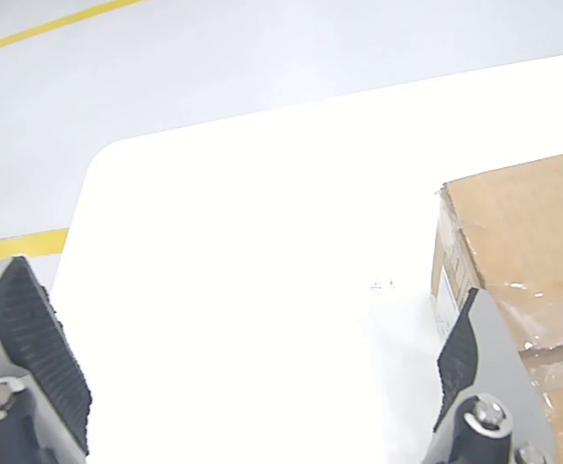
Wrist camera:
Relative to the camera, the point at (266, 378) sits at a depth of 0.402 meters.
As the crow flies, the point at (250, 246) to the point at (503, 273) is 0.296 meters.
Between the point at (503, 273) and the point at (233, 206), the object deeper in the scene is the point at (233, 206).
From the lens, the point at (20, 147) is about 1.750 meters away.
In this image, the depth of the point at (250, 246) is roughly 0.489 meters.
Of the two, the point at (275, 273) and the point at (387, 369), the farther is the point at (275, 273).
